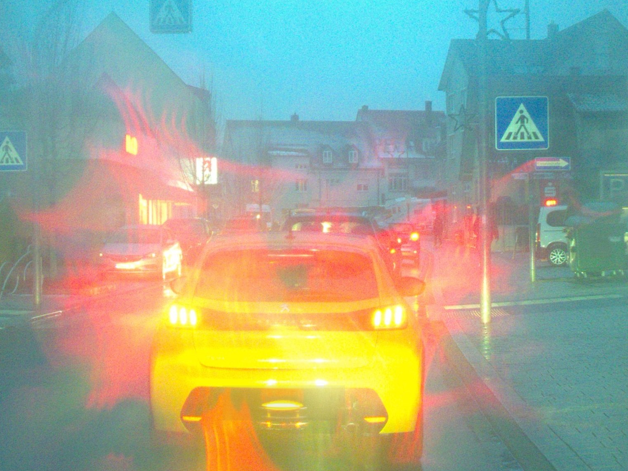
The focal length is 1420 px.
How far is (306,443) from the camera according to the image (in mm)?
8105

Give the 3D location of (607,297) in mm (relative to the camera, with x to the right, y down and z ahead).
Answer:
(4890, 1033, 23525)

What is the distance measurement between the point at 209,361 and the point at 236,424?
402 mm

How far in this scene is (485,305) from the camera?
78.8 feet

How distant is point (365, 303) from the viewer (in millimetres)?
8278

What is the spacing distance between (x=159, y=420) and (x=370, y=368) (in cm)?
126

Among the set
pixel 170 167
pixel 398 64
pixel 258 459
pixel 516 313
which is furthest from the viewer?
pixel 170 167

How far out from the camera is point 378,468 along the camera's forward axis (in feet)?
26.7

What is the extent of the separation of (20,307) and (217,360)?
18882 mm

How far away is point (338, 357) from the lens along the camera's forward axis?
323 inches

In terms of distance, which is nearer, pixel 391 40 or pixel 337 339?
pixel 337 339

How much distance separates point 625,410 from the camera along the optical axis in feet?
35.4

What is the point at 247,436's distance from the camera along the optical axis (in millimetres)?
8130

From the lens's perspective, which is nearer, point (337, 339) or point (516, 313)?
point (337, 339)

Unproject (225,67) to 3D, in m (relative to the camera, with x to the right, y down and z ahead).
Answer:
(-3.13, -5.92, 50.30)

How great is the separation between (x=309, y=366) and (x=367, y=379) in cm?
34

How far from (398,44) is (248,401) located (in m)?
12.3

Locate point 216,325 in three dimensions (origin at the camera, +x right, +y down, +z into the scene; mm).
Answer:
(-573, 523, 8281)

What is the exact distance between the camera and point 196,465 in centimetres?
816

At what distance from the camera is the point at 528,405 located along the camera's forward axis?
11.4 meters

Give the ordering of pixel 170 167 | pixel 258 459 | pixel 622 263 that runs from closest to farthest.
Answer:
pixel 258 459
pixel 622 263
pixel 170 167

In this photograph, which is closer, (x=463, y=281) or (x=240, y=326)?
(x=240, y=326)

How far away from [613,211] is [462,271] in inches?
454
